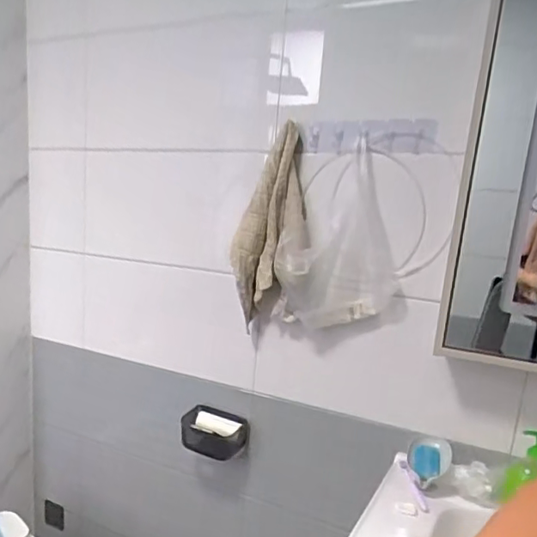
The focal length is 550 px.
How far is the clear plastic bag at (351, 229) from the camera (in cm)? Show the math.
Edges: (361, 136), (360, 320)
Actual size ≈ 38.8 cm
Size in the image = √((361 - 360)² + (320 - 136)²) = 184 px
Depth = focal length · actual size / size in the image = 550 · 38.8 / 184 = 116.0 cm
